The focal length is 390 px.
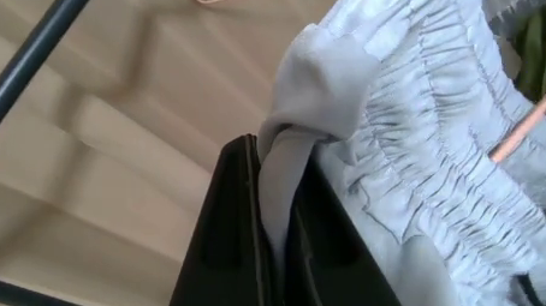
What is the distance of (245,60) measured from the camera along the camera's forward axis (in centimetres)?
72.1

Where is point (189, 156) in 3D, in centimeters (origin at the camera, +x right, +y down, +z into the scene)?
(-14.2, 0.6, 66.5)

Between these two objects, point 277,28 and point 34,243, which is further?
point 277,28

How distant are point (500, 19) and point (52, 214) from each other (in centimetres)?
113.9

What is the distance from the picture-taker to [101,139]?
0.529m

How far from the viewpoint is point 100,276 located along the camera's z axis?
62.6 centimetres

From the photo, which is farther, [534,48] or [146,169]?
[534,48]

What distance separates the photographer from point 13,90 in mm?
334

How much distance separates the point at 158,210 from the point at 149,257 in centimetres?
10.1

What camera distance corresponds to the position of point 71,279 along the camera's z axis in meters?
0.580

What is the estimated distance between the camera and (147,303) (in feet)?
2.279

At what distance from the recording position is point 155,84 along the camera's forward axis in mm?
616

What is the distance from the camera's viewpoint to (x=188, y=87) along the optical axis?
25.72 inches

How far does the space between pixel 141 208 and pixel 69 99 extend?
0.263 meters

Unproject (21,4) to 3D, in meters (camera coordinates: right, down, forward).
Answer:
(-0.322, -0.192, 0.480)

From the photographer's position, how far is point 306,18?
2.579ft

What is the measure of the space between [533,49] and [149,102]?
0.696 m

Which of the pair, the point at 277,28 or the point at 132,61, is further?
the point at 277,28

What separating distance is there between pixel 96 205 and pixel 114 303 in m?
0.168

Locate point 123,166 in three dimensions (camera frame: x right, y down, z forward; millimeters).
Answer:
(-243, 21, 622)

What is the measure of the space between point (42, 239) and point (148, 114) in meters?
0.250
